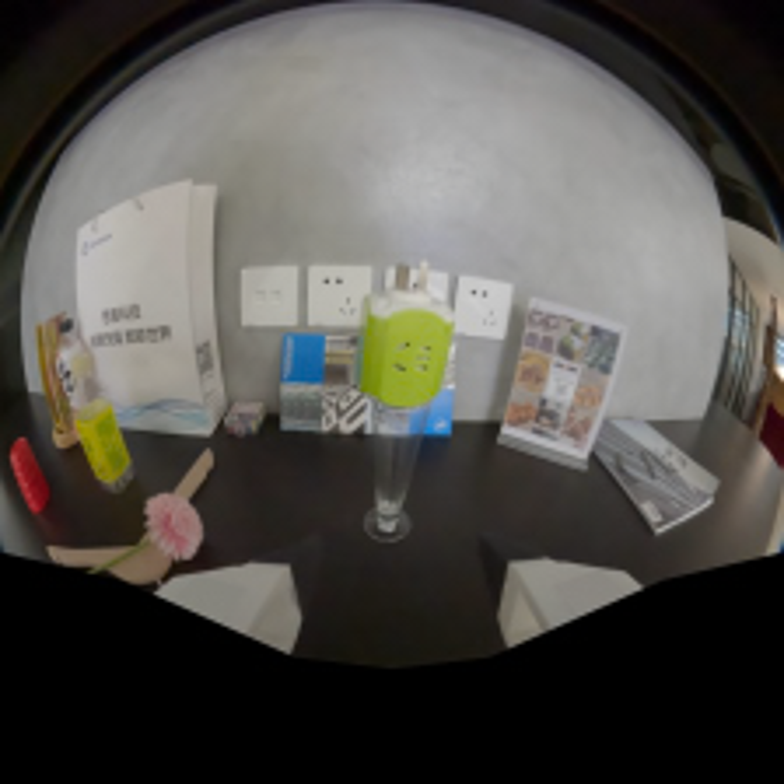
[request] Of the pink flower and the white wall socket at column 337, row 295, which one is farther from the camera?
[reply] The white wall socket
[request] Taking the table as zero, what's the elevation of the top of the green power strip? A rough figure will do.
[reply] 21 cm
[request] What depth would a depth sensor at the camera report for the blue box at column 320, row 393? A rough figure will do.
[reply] 42 cm
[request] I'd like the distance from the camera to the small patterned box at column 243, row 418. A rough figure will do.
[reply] 40 cm
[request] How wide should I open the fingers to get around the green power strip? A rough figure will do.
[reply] 5 cm
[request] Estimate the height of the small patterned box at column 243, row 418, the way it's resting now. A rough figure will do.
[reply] 3 cm
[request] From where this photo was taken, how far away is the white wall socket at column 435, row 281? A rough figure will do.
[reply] 40 cm
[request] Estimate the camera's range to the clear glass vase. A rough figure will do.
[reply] 22 cm
